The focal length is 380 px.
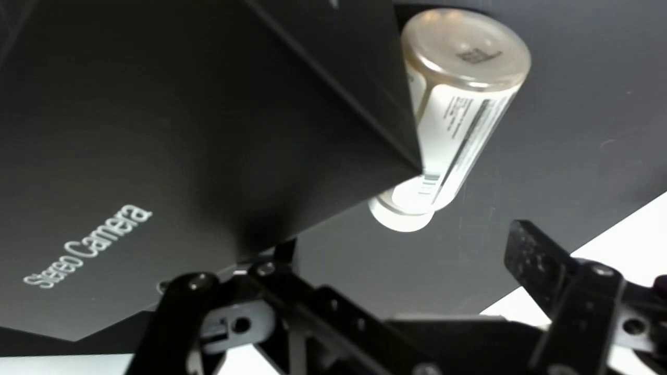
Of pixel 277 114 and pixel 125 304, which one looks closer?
pixel 277 114

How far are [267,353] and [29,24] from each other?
0.094m

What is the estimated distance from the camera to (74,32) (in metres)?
0.066

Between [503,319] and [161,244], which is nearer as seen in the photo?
[503,319]

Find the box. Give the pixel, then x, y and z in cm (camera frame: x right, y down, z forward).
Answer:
(198, 130), at (-3.0, -1.3, 8.5)

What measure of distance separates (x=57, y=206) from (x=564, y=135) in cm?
24.7

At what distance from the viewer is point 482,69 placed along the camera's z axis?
0.478 ft

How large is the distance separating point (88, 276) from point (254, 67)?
4.30 inches

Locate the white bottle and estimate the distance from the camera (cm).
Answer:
(453, 124), 15.4 cm

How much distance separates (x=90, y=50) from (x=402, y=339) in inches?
3.16

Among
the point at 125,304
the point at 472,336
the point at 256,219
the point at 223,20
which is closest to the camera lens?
the point at 223,20

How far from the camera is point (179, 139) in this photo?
0.284ft

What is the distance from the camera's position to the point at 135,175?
0.311ft

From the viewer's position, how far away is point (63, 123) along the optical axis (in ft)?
0.265

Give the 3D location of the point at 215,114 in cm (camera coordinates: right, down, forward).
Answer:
(-2.6, -1.6, 8.2)

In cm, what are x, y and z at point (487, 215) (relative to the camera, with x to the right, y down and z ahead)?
(11.6, 2.0, 29.4)

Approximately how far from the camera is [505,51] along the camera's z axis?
0.500 feet

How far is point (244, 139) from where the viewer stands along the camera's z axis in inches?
3.46

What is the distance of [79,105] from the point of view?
0.254 feet
